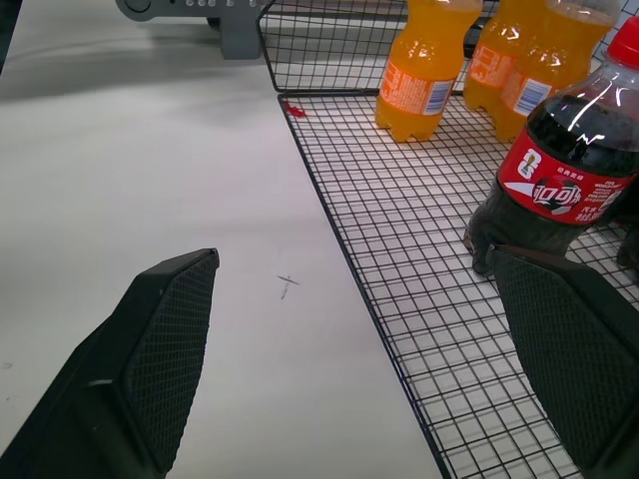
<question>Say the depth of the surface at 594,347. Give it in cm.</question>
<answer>Depth: 6.7 centimeters.</answer>
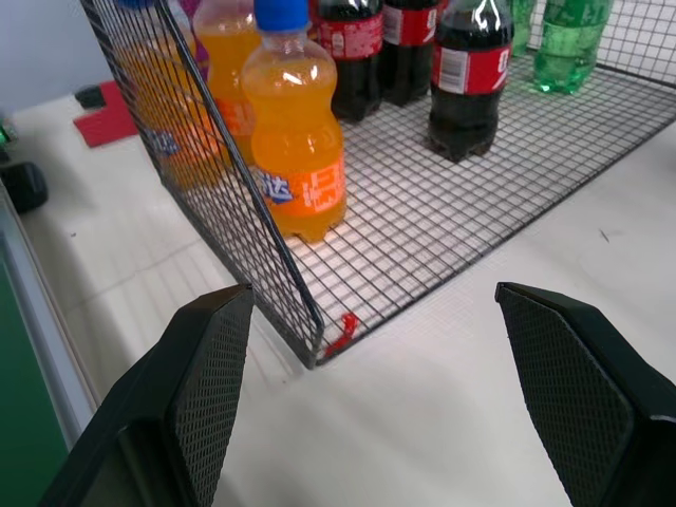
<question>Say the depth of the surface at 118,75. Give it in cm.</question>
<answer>Depth: 29.1 centimeters.</answer>
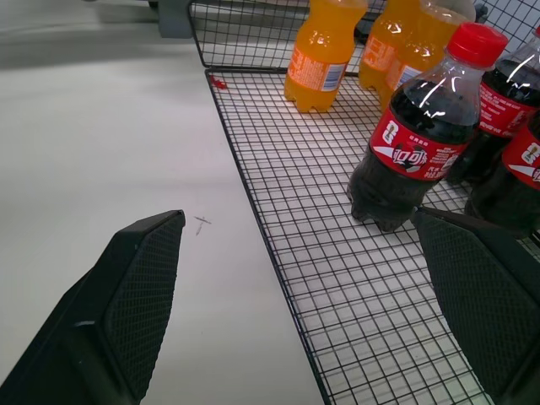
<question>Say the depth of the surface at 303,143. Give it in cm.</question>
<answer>Depth: 35.3 centimeters.</answer>
